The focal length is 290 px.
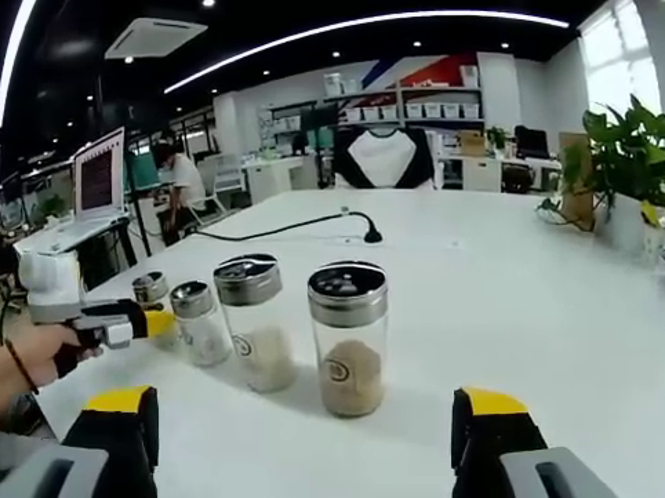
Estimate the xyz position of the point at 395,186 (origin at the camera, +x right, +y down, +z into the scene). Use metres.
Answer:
(0.283, -0.278, 1.268)

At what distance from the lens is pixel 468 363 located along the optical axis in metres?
0.252

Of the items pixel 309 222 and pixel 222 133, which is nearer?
pixel 309 222

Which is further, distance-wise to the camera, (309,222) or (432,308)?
(309,222)

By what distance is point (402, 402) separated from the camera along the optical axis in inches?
8.74

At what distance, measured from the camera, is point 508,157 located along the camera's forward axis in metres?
2.366

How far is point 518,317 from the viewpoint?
30.2cm

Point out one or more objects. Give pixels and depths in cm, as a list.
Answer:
- laptop [98,182]: 63.4 cm
- small jar [196,322]: 25.7 cm

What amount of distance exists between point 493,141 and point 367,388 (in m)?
3.181

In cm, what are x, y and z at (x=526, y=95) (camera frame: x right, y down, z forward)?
(334.5, -260.1, 362.0)

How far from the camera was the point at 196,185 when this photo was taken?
2278 mm

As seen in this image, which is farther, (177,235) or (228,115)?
(228,115)

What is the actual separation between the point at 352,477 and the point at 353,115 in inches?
212.75

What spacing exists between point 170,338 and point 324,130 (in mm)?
3959

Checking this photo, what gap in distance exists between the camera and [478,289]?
377 millimetres

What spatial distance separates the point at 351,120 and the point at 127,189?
422.5cm

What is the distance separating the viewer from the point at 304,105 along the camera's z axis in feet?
16.915

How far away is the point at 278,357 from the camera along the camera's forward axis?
236 mm
